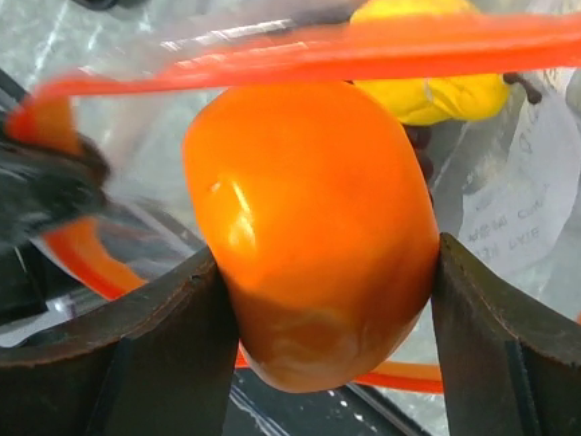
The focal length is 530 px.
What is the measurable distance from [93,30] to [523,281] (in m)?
0.39

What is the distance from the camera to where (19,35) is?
20.25 inches

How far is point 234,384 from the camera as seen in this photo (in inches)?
16.94

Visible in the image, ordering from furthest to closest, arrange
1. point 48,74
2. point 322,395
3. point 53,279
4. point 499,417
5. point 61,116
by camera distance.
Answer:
point 48,74 → point 53,279 → point 322,395 → point 61,116 → point 499,417

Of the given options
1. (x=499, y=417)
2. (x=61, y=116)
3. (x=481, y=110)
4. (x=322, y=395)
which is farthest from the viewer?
(x=322, y=395)

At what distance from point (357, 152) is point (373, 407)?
0.29 m

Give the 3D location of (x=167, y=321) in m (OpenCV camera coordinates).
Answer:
(-0.020, 0.017, 0.091)

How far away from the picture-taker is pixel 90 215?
0.415 feet

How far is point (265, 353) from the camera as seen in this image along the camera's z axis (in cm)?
12.3

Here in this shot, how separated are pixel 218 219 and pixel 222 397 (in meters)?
0.04

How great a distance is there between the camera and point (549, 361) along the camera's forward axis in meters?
0.06

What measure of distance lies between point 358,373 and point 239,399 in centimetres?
32.0

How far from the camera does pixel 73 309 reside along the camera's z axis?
487 mm

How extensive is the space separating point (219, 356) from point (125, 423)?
1.82 inches

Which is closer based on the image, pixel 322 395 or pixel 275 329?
pixel 275 329

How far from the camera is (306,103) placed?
11.7 centimetres

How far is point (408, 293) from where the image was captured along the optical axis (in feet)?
0.40

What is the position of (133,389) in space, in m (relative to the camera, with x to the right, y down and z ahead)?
(-0.022, 0.024, 0.079)

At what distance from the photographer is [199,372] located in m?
0.11

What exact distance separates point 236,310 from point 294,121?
4.4 centimetres

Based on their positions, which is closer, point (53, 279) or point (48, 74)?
point (53, 279)

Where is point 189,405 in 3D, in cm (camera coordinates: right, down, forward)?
(-1.8, 3.5, 10.4)

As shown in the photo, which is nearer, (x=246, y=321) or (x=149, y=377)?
(x=149, y=377)
